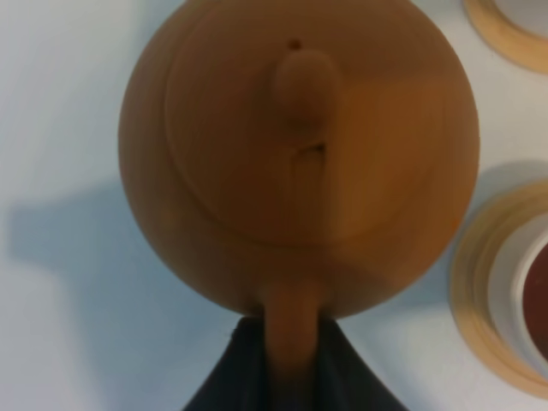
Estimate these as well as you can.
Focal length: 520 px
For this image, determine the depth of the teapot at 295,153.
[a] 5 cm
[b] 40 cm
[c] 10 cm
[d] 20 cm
[c] 10 cm
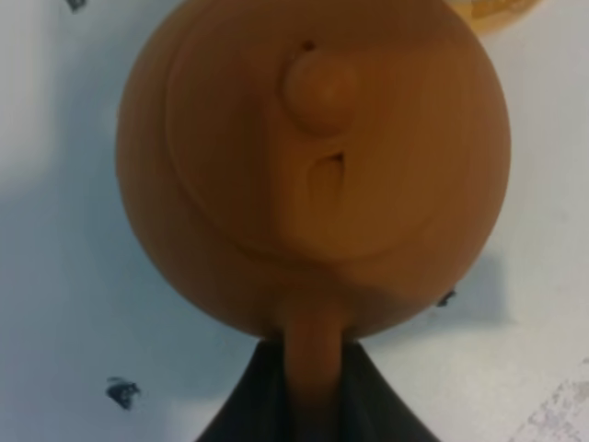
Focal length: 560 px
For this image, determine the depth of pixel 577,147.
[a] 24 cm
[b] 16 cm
[b] 16 cm
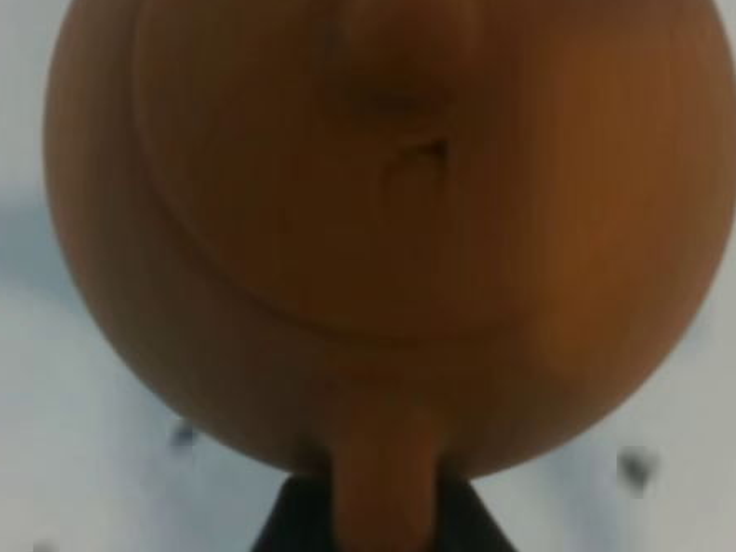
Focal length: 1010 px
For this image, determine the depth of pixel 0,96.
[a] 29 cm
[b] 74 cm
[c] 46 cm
[a] 29 cm
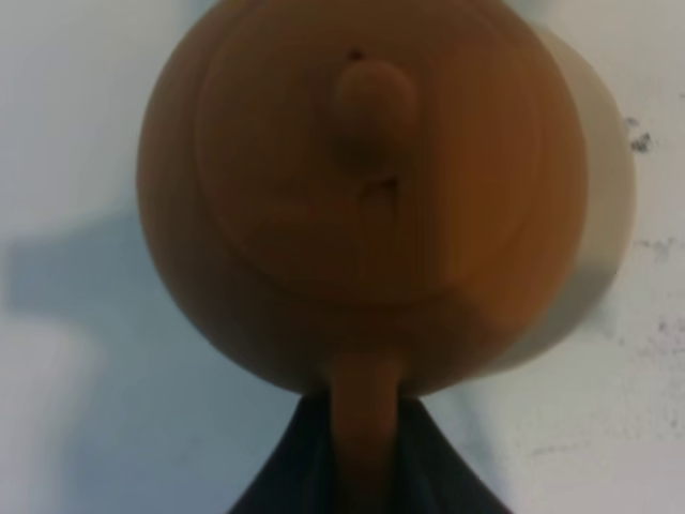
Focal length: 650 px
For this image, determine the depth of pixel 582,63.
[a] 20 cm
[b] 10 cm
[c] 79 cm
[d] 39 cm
[a] 20 cm
